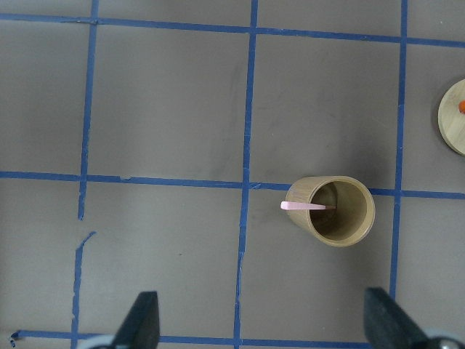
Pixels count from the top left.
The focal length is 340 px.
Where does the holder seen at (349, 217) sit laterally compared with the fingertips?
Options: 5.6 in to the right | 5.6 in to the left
5.6 in to the right
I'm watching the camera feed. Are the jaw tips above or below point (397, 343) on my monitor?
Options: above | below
above
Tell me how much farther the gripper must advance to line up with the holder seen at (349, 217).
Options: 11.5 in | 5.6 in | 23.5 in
11.5 in
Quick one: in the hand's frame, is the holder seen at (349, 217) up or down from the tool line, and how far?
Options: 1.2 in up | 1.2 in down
1.2 in down
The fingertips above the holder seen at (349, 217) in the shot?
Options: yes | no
no
